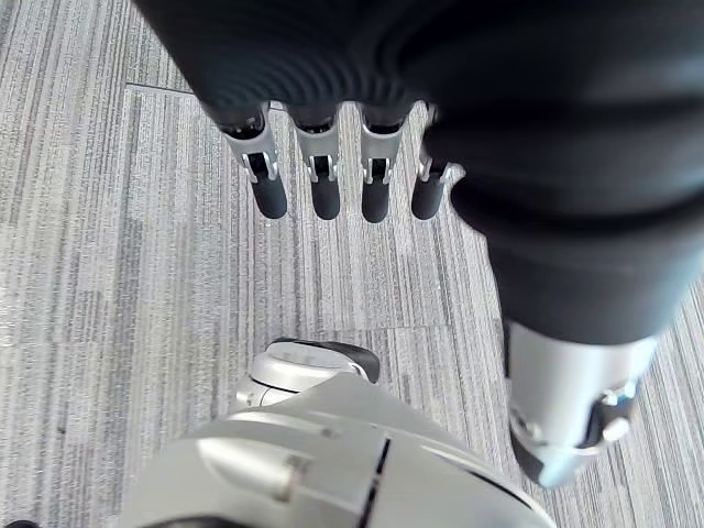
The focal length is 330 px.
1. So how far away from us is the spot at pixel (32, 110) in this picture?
Its depth is about 0.512 m.
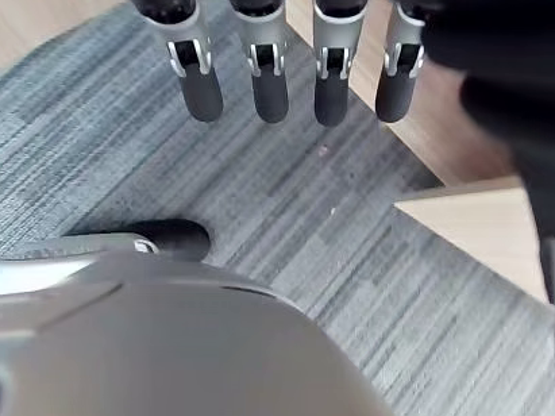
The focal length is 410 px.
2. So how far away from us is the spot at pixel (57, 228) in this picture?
Its depth is about 0.540 m.
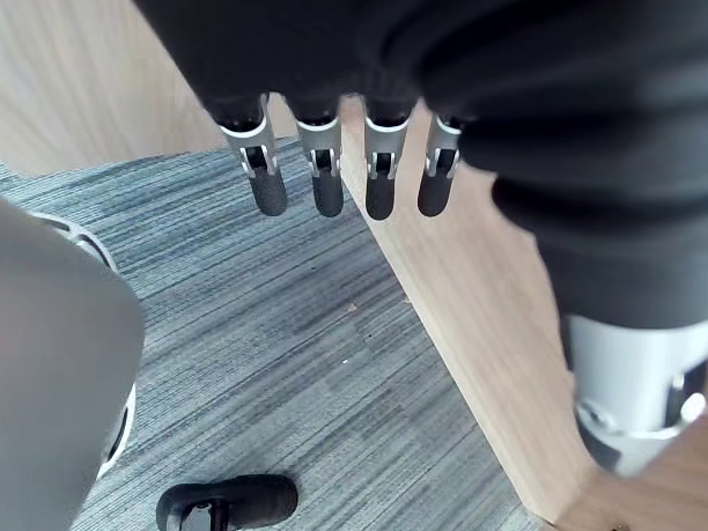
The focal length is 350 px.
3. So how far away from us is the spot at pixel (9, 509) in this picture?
Its depth is about 0.122 m.
